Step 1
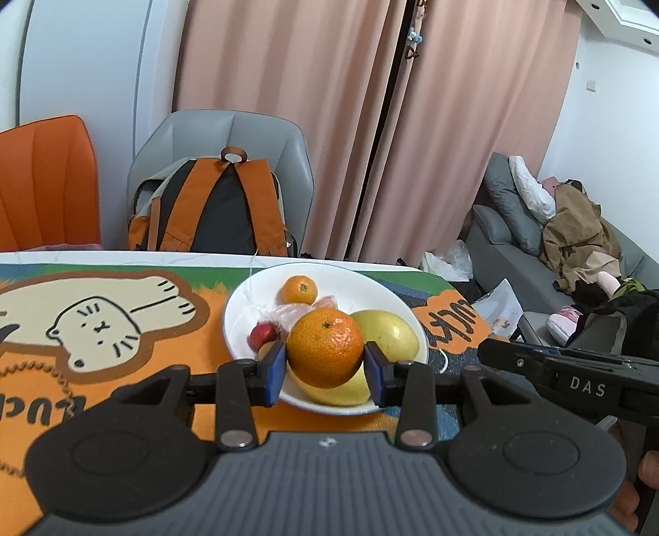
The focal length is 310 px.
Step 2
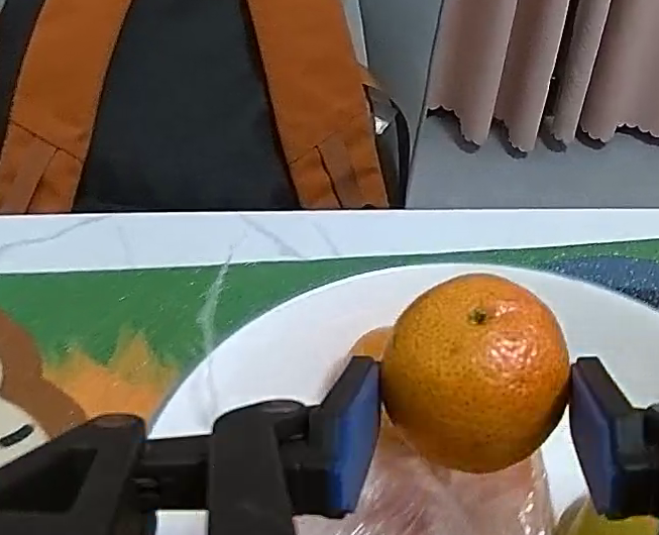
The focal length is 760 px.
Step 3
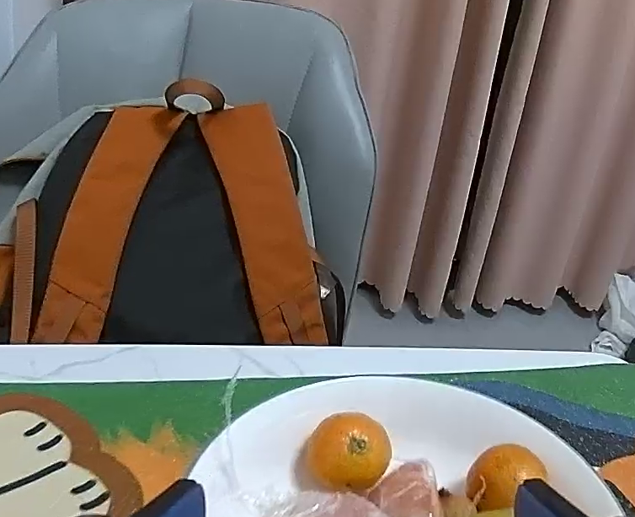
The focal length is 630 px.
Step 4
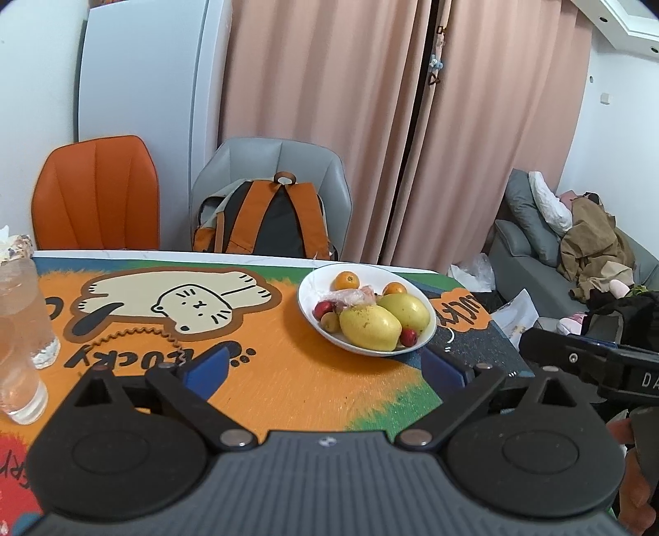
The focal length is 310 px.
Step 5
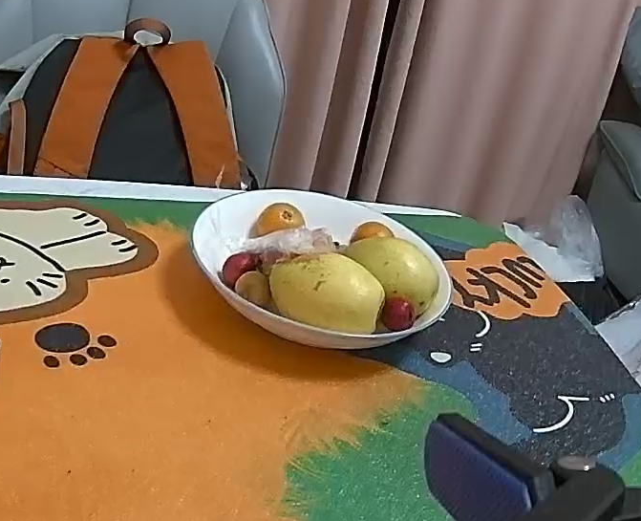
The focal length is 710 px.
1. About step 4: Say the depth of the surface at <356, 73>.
4.2 ft
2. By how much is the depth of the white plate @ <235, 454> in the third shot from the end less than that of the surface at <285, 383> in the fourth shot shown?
0.2 ft
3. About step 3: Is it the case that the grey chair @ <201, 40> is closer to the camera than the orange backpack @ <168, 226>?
No
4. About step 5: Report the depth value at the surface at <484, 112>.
6.5 ft
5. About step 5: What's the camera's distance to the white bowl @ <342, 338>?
1.5 ft
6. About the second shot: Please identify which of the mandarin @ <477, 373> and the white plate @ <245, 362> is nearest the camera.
The mandarin
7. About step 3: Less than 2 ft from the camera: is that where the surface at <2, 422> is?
Yes
